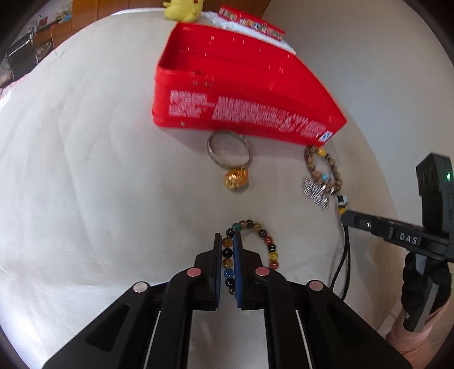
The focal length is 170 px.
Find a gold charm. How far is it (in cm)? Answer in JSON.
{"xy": [235, 178], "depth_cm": 15.6}
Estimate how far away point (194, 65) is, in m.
0.23
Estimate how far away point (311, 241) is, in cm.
16.7
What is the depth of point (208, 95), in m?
0.14
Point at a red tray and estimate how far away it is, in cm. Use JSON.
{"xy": [216, 78], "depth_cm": 12.1}
